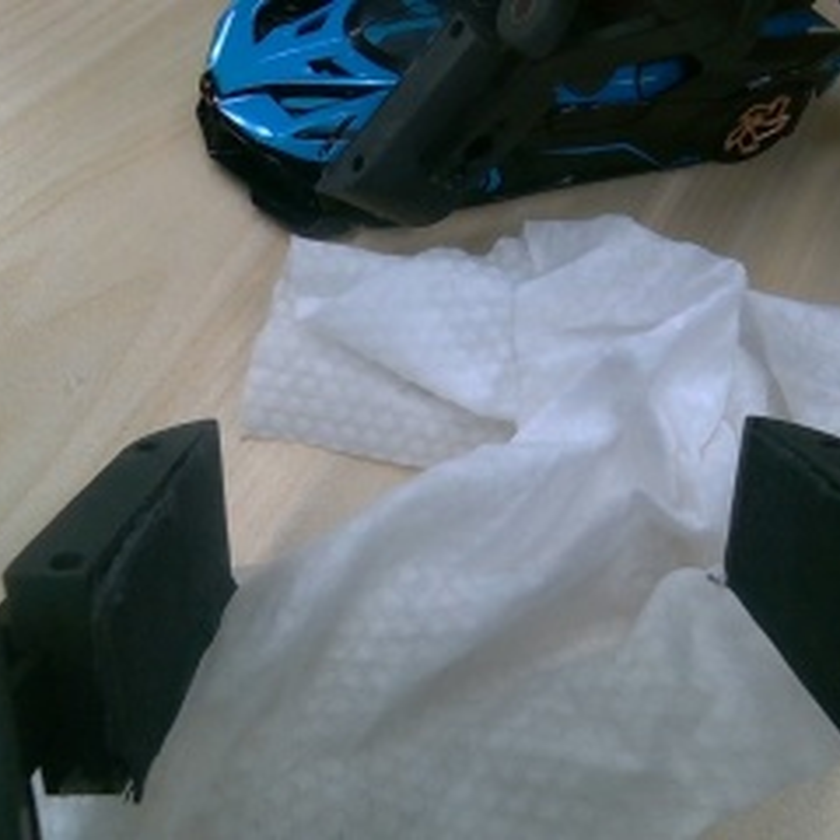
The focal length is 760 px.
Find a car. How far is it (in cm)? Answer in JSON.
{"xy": [299, 47], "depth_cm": 15.7}
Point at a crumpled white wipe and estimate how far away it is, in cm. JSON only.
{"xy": [540, 421], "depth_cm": 11.6}
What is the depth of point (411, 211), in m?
0.14
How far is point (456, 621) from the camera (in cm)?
9.8
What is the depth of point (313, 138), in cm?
15.0
